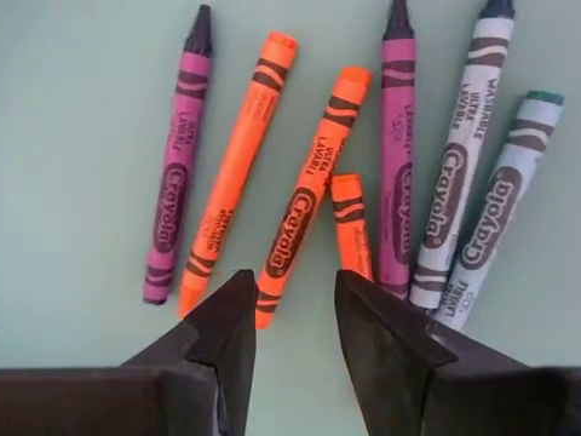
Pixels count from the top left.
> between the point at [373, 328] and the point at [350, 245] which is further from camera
point at [350, 245]
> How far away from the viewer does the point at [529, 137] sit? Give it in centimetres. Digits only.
9.9
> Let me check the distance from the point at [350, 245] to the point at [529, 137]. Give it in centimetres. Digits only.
5.0
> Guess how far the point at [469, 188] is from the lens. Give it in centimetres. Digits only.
10.3
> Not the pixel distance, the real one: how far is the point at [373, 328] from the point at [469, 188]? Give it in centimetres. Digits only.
4.8
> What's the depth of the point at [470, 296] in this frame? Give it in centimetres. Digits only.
10.7
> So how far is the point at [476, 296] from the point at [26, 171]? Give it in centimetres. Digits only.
13.9
